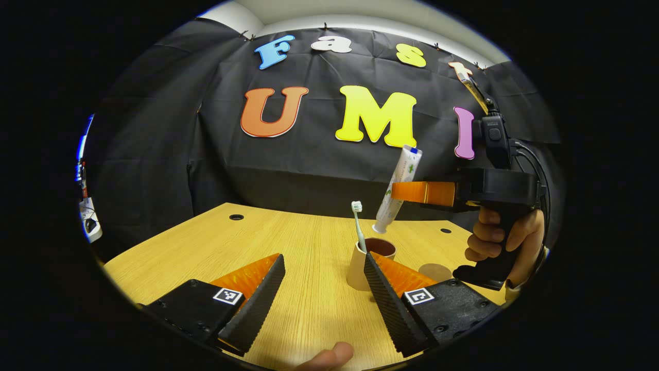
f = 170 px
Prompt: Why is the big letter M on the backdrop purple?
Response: The big letter M is actually yellow, not purple.

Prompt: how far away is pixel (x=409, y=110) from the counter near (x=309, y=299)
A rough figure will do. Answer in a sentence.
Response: In the real scene, the counter near (x=309, y=299) and pixel (x=409, y=110) are separated by 82cm, point to point.

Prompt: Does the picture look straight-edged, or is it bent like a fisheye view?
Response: Bent like a fisheye view

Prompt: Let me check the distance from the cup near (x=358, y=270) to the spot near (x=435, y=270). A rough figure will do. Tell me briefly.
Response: The cup near (x=358, y=270) and the spot near (x=435, y=270) are 21cm apart.

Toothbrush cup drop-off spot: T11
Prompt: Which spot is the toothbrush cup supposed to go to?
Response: The toothbrush cup should go to spot T11.

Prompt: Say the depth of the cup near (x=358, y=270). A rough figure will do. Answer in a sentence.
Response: The z-distance from the camera to the cup near (x=358, y=270) is 24cm.

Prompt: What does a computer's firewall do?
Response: Blocks unwanted network traffic

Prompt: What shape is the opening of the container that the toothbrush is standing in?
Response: The opening of the container is round.

